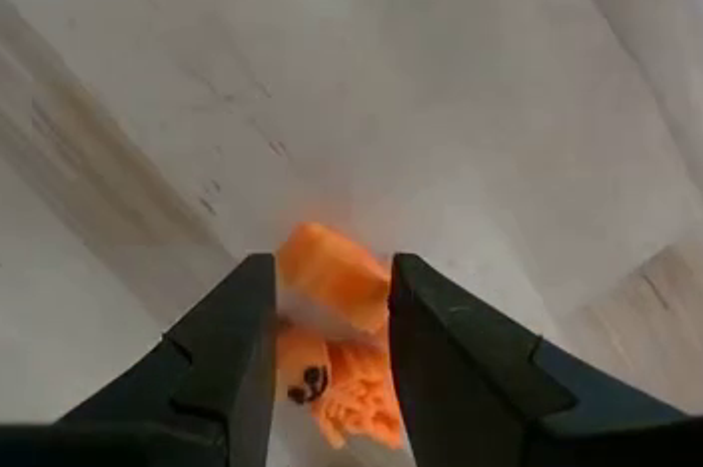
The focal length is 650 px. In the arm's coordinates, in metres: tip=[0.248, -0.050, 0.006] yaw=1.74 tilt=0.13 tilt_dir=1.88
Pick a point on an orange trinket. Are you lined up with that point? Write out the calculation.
Orange trinket: at (328, 296)
Going straight down, the gripper lands at: (338, 272)
Error right in the image ~ -0.002 m
Error up in the image ~ -0.005 m
Image right, in the arm's axes = (cos(yaw), sin(yaw)) = (cos(1.74), sin(1.74)) = (-0.168, 0.986)
Image up, in the arm's axes = (-sin(yaw), cos(yaw)) = (-0.986, -0.168)
Move = error right * image right + error up * image up = -0.002 * (-0.168, 0.986) + (-0.005) * (-0.986, -0.168) = (0.005, -0.001) m
Goal = tip + move = (0.248, -0.050) + (0.005, -0.001) = (0.253, -0.051) m
Length of the move = sqrt(0.005**2 + (-0.001)**2) = 0.005 m
Lined up (within 0.02 m)? 0.005 < 0.02, so yes
